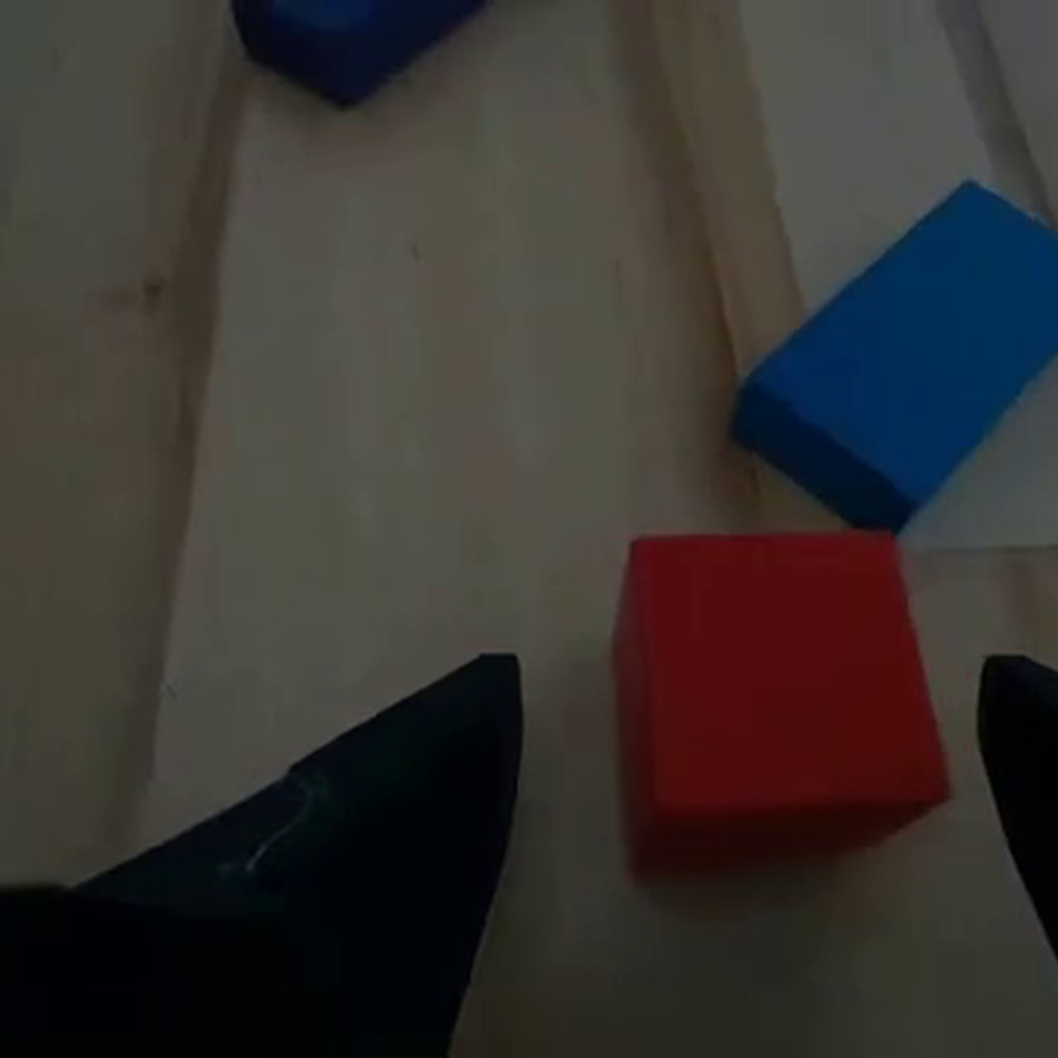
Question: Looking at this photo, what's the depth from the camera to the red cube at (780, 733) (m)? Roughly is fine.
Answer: That's 0.09 meters.

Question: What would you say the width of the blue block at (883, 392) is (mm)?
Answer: Something like 30 millimeters.

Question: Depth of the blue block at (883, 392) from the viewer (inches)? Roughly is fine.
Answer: I'd estimate 5 inches.

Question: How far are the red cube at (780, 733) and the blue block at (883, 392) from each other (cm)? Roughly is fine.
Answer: Estimated: 6 centimeters.

